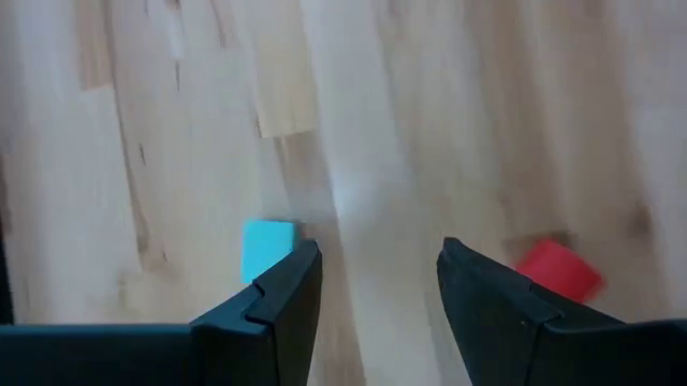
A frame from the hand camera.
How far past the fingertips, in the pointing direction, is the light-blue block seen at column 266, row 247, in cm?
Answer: 8.3 centimetres or so.
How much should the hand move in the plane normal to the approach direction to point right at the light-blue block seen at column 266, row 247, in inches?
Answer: It's 2.2 inches left and 1.6 inches down in the gripper's frame.
